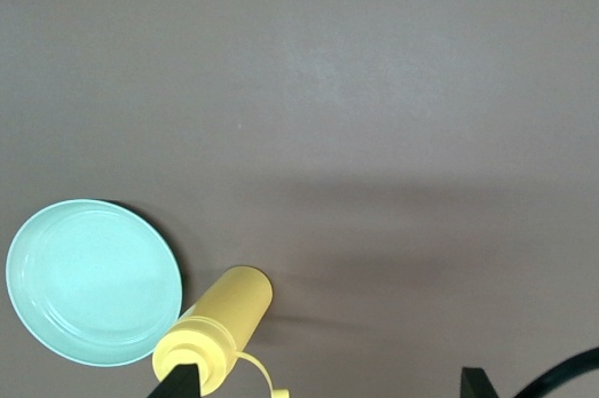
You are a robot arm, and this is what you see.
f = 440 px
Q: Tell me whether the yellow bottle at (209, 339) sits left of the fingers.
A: yes
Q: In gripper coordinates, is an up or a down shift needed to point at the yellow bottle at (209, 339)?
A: down
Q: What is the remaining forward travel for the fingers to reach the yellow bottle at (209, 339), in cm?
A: 18
